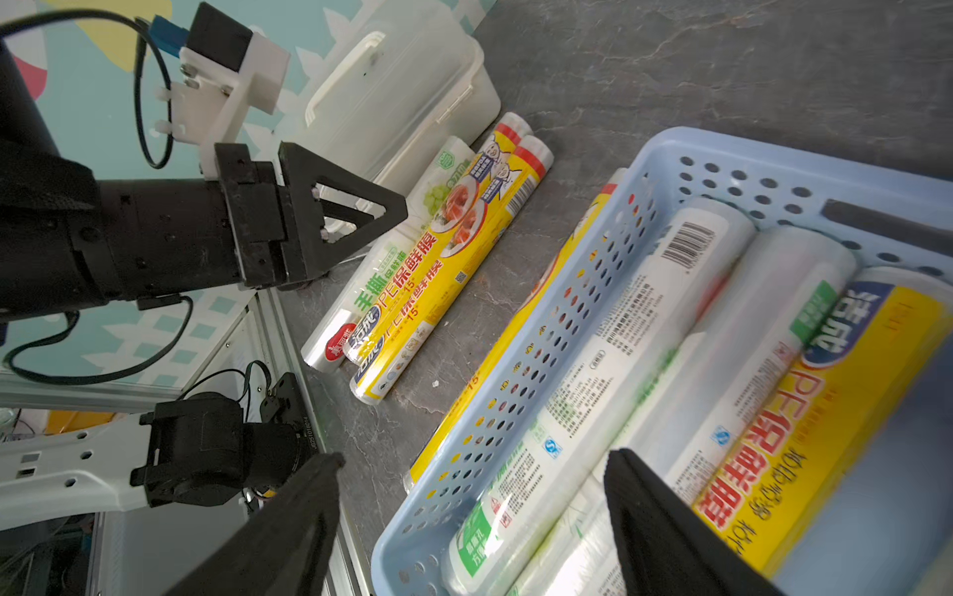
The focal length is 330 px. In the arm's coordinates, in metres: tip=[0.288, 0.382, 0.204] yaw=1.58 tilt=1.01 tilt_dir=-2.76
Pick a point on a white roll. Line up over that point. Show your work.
White roll: pixel (620, 361)
Going straight down, the gripper lands at: (590, 470)
Offset right in the picture ≈ 0.030 m
Offset up in the picture ≈ 0.061 m
Picture right, in the arm's axes = (cos(yaw), sin(yaw)) = (cos(1.58), sin(1.58)) = (-0.009, 1.000)
Picture up, in the arm's axes = (-sin(yaw), cos(yaw)) = (-1.000, -0.009)
Move = offset right × picture right + offset up × picture up = 0.030 × (-0.009, 1.000) + 0.061 × (-1.000, -0.009) = (-0.061, 0.029) m
Goal = tip + move = (0.288, 0.382) + (-0.061, 0.029) = (0.227, 0.411) m
Length of the move = √((-0.061)² + 0.029²) = 0.068 m
Lined up already (within 0.02 m)? 0.068 ≥ 0.02, so no
